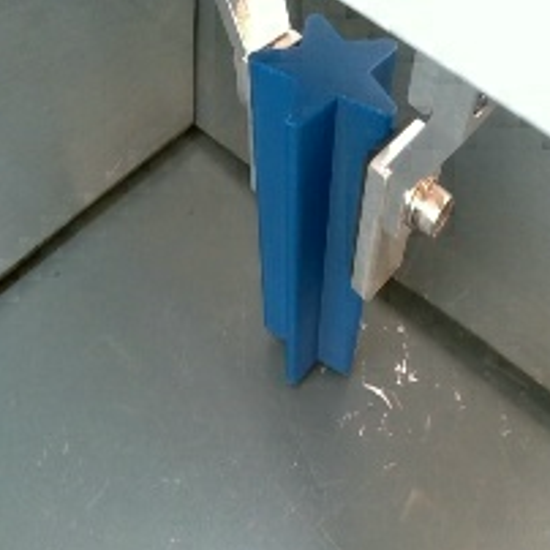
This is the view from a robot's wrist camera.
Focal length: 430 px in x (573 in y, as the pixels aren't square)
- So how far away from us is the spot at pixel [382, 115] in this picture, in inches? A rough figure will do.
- About 5 inches
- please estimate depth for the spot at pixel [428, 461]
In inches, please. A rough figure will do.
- About 7 inches
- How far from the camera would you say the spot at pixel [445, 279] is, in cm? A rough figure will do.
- About 19 centimetres
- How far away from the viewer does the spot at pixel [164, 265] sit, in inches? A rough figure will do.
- About 9 inches
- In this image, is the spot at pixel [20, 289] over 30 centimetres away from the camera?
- Nope
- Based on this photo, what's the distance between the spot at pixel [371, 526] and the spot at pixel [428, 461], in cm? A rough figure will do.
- About 3 centimetres
